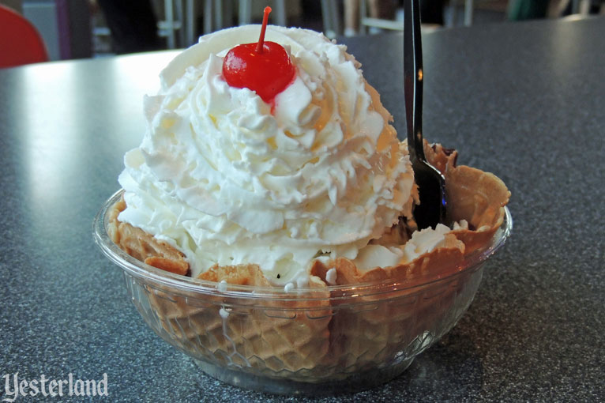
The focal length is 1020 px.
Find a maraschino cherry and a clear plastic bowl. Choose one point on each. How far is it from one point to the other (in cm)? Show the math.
Maraschino cherry: pixel (259, 66), depth: about 33.7 cm
Clear plastic bowl: pixel (298, 323), depth: about 32.2 cm
Gap across the image: about 8.4 cm
Depth gap = 33.7 - 32.2 = 1.5 cm
Distance = sqrt(gap across the image^2 + depth gap^2) = sqrt(8.4^2 + 1.5^2) = 8.5 cm
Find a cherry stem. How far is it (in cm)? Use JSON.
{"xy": [263, 29], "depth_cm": 34.2}
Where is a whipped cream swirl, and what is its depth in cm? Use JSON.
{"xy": [266, 160], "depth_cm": 34.4}
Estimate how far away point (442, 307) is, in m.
0.340
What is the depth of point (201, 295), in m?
0.325
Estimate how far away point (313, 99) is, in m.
0.347
